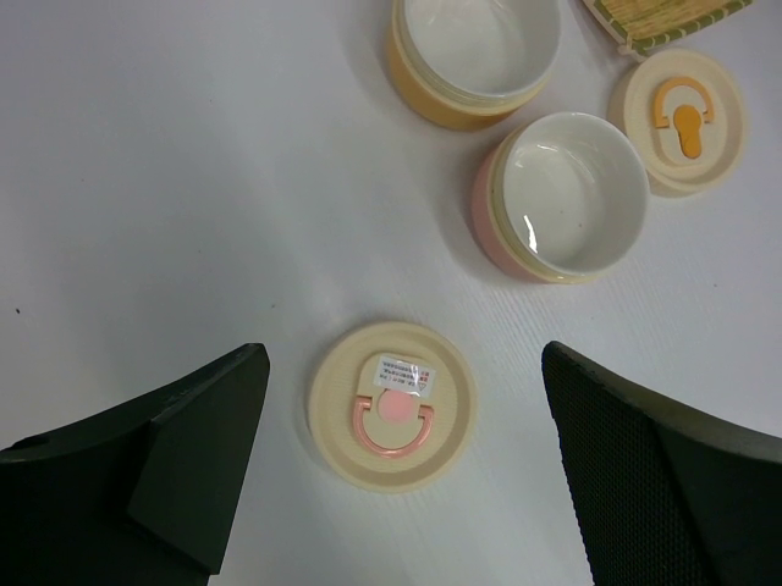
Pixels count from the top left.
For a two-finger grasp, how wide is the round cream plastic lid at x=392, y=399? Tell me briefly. Around 11.2 centimeters, I'd say.
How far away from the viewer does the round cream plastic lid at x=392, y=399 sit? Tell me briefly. Roughly 31.8 centimeters.
